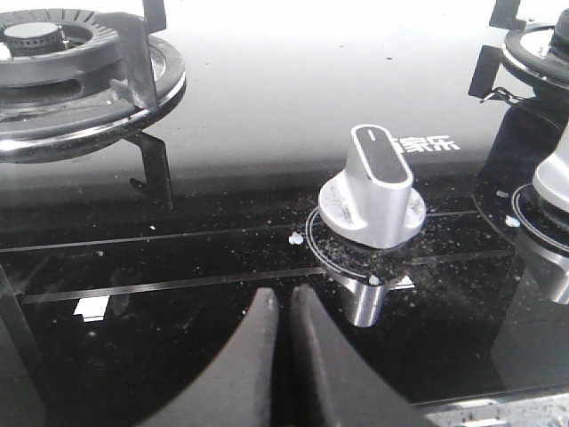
estimated 3D distance, pixel (x=140, y=289) to pixel (x=108, y=361) ... 3.0 centimetres
pixel (x=124, y=351) distance to camera ... 14.0 centimetres
pixel (x=13, y=127) depth value ... 23.1 centimetres
nearer of pixel (x=472, y=216) and pixel (x=140, y=289) ... pixel (x=140, y=289)
